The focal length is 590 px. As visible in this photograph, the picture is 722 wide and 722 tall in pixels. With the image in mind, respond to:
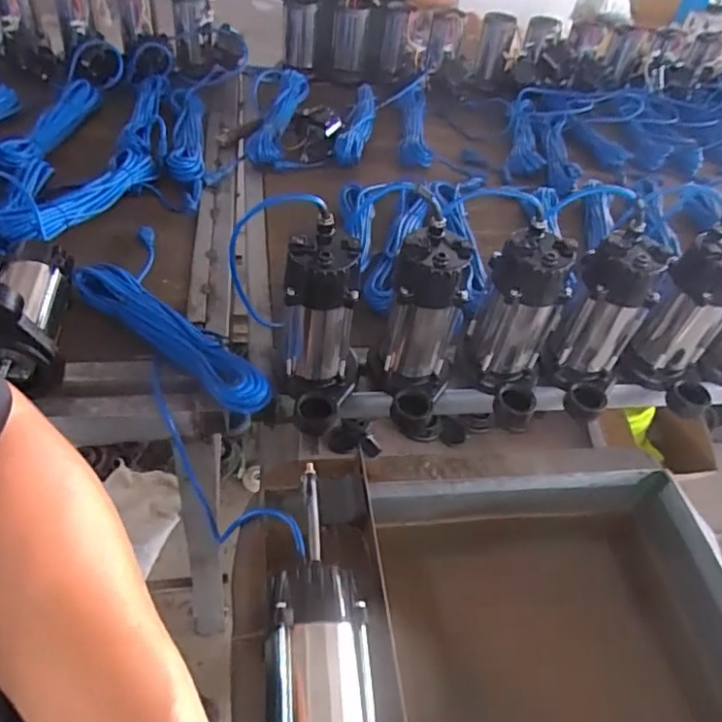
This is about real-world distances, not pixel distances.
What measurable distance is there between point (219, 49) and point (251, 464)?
3.428 feet

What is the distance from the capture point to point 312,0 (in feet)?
4.32

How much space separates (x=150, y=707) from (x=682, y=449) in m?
1.88

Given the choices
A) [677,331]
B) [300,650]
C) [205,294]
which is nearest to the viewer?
[300,650]

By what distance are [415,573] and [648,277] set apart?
1.655 ft

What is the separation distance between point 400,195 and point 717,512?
1.36 metres

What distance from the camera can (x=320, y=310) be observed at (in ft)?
2.28

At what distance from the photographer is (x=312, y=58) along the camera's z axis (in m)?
1.53

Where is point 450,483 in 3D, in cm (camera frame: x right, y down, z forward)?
(11.7, 16.0, 76.9)

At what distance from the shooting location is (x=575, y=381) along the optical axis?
2.889 feet

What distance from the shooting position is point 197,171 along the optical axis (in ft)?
3.68

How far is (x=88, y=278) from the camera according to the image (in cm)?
85.3

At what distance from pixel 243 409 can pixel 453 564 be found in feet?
1.26

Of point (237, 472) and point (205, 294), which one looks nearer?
point (205, 294)

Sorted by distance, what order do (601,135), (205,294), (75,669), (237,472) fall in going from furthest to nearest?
(237,472) > (601,135) > (205,294) > (75,669)

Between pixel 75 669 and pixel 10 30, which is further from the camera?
pixel 10 30

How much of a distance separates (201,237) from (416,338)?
42.0cm

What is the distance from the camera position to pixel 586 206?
1.15 metres

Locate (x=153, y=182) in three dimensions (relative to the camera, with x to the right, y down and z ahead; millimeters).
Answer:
(-375, -322, 1070)

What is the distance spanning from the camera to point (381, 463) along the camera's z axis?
2.491 feet

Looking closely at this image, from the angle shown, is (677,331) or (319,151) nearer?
(677,331)

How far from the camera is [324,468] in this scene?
2.464 feet

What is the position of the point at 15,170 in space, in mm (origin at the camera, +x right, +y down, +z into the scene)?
(-570, -314, 974)
